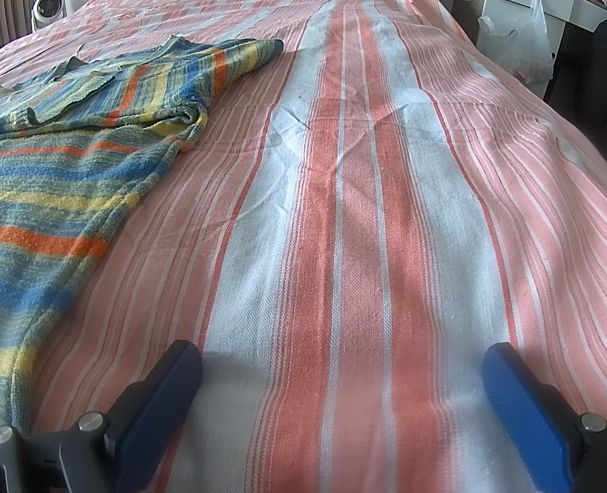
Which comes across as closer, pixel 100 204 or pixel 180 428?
pixel 180 428

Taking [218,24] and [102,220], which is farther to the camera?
[218,24]

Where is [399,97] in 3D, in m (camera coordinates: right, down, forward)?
(0.069, -0.110, 0.243)

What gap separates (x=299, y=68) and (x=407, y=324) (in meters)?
0.253

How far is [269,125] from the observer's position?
0.213 meters

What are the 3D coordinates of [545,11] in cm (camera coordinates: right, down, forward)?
(111.7, -112.1, 114.0)

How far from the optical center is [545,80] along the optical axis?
138.2 cm

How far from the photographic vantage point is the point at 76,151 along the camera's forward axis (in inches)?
7.63

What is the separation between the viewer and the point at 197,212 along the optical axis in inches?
6.14

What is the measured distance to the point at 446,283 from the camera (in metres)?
0.126

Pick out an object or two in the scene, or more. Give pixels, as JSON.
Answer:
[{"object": "sweater", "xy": [1, 219]}]

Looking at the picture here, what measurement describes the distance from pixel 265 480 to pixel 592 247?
16.9cm

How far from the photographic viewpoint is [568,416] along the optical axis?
5.9cm

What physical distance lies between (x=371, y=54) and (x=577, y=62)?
1.832 metres

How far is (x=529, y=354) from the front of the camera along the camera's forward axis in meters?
0.103

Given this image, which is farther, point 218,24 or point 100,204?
point 218,24

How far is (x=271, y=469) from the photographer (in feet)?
0.273

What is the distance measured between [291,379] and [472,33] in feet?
5.976
